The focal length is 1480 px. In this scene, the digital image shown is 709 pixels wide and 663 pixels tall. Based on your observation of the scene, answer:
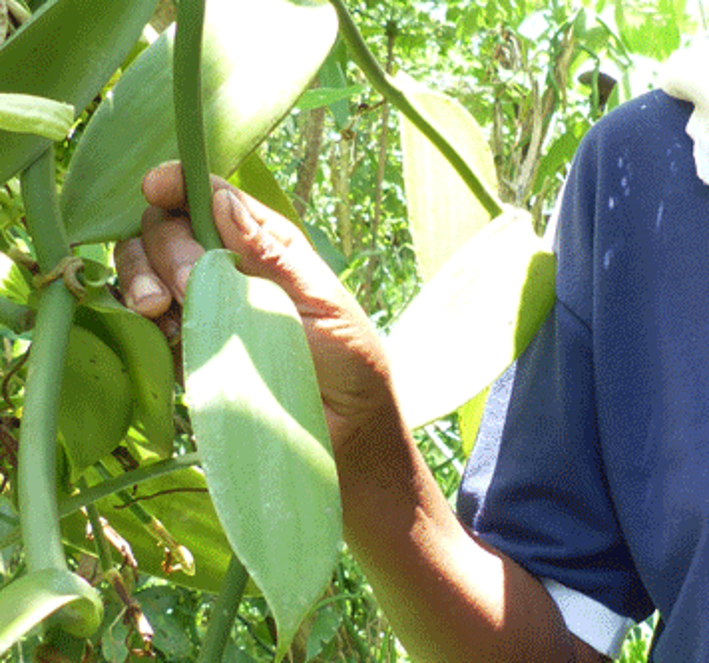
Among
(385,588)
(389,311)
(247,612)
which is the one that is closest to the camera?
(385,588)

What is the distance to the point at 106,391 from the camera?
42 centimetres

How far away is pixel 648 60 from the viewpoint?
1.76 m

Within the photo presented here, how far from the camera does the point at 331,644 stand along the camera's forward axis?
1671 millimetres

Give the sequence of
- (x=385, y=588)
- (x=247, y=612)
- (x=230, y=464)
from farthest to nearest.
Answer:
(x=247, y=612), (x=385, y=588), (x=230, y=464)

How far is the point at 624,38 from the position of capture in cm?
177

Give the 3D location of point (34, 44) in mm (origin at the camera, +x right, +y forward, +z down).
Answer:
(-74, 344, -67)

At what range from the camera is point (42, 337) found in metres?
0.35

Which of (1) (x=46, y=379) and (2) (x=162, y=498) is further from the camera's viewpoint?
(2) (x=162, y=498)

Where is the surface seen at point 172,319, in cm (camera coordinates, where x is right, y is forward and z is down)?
(-6, 46, 0)

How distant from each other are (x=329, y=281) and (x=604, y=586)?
0.38 m

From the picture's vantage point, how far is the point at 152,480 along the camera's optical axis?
586 mm

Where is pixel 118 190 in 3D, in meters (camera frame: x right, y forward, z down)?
(-0.06, 0.41, -0.04)

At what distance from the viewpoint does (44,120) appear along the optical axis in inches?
12.2

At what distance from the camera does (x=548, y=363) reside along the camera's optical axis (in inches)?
32.4

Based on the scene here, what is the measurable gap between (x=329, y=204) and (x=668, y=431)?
1477mm

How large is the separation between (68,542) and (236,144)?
26 centimetres

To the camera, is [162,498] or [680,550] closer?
[162,498]

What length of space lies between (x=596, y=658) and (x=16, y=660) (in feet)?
2.18

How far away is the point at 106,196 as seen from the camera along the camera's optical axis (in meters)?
0.41

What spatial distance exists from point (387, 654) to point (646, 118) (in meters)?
0.90

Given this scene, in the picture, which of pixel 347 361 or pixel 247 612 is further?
pixel 247 612

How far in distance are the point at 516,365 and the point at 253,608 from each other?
863 millimetres
